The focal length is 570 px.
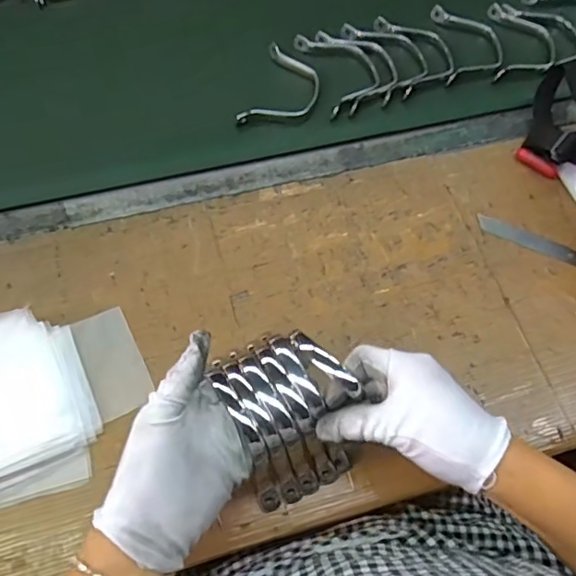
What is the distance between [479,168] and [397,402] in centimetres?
32.0

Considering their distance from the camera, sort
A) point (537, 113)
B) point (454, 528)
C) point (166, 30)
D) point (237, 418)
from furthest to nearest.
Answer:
1. point (166, 30)
2. point (537, 113)
3. point (454, 528)
4. point (237, 418)

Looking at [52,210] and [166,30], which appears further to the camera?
[166,30]

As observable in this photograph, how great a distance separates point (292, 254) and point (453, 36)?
37.7cm

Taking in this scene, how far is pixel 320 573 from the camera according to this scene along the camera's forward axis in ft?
1.07

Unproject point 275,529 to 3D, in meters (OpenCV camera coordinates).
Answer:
(-0.009, 0.182, 0.430)

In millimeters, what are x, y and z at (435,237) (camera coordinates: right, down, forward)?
(143, -49, 554)

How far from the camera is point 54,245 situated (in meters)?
0.53

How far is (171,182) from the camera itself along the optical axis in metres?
0.57

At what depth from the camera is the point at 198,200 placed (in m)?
0.57

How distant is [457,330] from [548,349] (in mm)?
81

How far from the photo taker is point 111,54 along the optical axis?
693mm

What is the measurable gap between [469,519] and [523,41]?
561 mm

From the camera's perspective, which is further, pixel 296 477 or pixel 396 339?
pixel 396 339

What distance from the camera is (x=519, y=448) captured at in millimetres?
365

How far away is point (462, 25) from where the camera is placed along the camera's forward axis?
0.70m

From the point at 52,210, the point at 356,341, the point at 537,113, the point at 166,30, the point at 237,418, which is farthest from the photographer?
the point at 166,30

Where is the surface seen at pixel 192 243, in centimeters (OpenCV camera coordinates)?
(-9.1, -4.3, 54.3)

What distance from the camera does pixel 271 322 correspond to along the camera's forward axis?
0.51 m

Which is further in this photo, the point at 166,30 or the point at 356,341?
the point at 166,30

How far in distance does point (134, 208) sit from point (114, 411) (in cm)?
20.4

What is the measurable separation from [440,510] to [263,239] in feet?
0.94

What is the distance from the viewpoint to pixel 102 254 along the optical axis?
1.749 feet
